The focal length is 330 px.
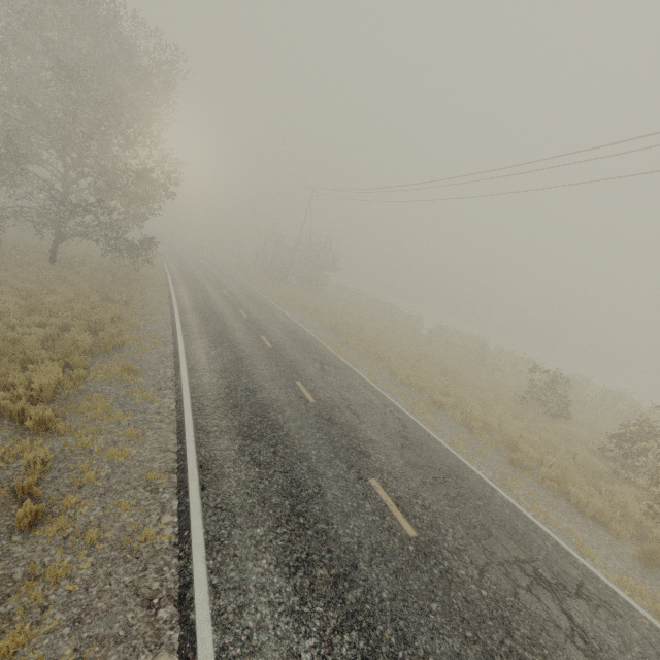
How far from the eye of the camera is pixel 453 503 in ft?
23.7

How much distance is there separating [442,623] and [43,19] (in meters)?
23.4

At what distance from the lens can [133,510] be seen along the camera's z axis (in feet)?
17.5

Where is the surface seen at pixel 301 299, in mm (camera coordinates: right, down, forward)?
(-2526, -2709, 29391)

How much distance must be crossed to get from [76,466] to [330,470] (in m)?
4.75

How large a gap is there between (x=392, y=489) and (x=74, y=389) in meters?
7.99

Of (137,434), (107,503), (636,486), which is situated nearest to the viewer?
(107,503)

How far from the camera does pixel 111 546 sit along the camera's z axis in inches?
185

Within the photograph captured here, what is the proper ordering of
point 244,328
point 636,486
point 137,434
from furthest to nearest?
1. point 244,328
2. point 636,486
3. point 137,434

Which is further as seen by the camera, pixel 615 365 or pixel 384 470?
pixel 615 365

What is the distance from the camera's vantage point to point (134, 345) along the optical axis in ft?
37.8

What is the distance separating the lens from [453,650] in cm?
427

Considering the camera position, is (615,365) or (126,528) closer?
(126,528)

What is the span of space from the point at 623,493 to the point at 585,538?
3329 millimetres

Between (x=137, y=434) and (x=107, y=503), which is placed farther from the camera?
(x=137, y=434)

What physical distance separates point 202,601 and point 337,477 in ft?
11.1

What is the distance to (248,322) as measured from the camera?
17672 mm

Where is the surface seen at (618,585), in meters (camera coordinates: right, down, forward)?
(5.65, 5.01, 6.47)

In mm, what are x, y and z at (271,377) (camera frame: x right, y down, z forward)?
(-1993, 1640, 11289)

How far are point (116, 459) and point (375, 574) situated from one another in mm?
5107

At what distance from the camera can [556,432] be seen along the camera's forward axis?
13.5 meters

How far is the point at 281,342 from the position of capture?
1559cm
